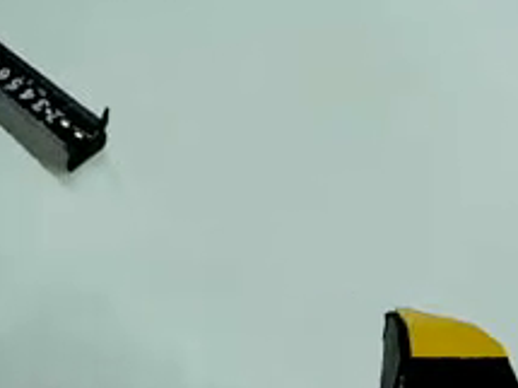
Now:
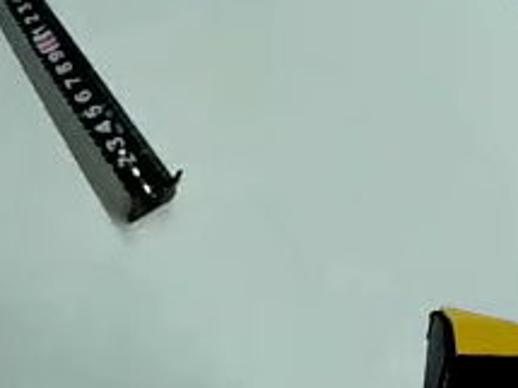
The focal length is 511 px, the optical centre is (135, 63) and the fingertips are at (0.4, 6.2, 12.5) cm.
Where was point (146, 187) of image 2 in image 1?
[77, 134]
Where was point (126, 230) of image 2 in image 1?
[65, 178]
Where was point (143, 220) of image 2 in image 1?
[81, 168]
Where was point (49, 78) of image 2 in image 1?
out of view
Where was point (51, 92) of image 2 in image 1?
out of view
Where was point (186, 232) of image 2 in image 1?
[124, 173]
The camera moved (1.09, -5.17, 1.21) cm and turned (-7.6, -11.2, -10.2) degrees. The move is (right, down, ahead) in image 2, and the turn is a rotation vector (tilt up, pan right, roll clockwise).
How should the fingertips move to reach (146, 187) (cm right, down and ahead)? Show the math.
Match in image 1: (77, 134)
Lens distortion: small
Without the rotation = (77, 134) rotated by (7.6, 11.2, 10.2) degrees = (171, 63)
Disparity in y = 63 − 187 = -124 px
Pixels from centre = 63 − 63 = 0 px
Depth = (focal length × move down − pixels from centre × move ahead) / disparity = (511 × (-5.17) − 0 × 1.21) / (-124) = (-2641.87 − 0) / (-124) = -2641.87 / (-124) = 21.3 cm
Right of the camera = (x − centre x) × depth / focal length = (146 − 135) × 21.3 / 511 = 0.5 cm
Down from the camera = (y − centre y) × depth / focal length = (187 − 63) × 21.3 / 511 = 5.2 cm
Offset = (right, down, depth) − fingertips = (0.5, 5.2, 21.3) − (0.4, 6.2, 12.5) = (0.1, -1.0, 8.8) cm
Between the fingers? no
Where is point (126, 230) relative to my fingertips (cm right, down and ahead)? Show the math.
Match in image 1: (65, 178)
Lens distortion: small
Without the rotation = (65, 178) rotated by (7.6, 11.2, 10.2) degrees = (153, 103)
Disparity in y = 103 − 230 = -127 px
Pixels from centre = 103 − 63 = 40 px
Depth = (focal length × move down − pixels from centre × move ahead) / disparity = (511 × (-5.17) − 40 × 1.21) / (-127) = (-2641.87 − 48.4) / (-127) = -2690.27 / (-127) = 21.2 cm
Right of the camera ≈ -0.4 cm
Down from the camera ≈ 7.2 cm
Offset = (right, down, depth) − fingertips = (-0.4, 7.2, 21.2) − (0.4, 6.2, 12.5) = (-0.8, 1.0, 8.7) cm
Between the fingers? no
